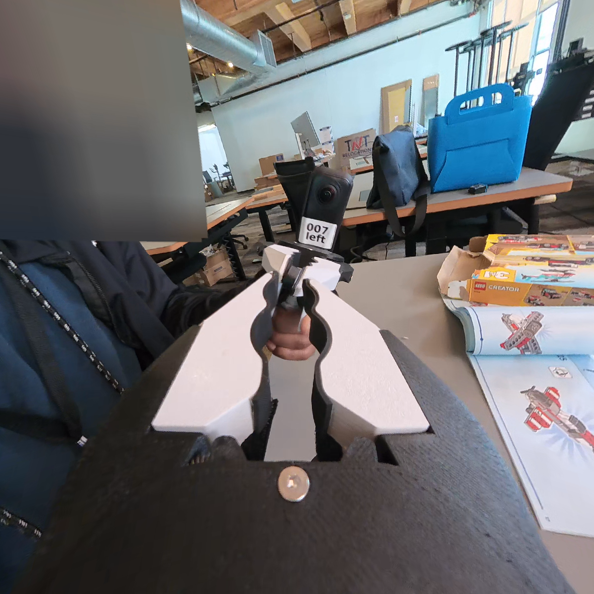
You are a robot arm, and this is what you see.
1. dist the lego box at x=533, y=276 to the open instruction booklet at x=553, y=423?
Around 23.1 centimetres.
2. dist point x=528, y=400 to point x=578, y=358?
Around 9.2 centimetres.
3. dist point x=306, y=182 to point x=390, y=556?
Around 155.9 centimetres.
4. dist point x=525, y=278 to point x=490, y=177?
Around 82.6 centimetres.
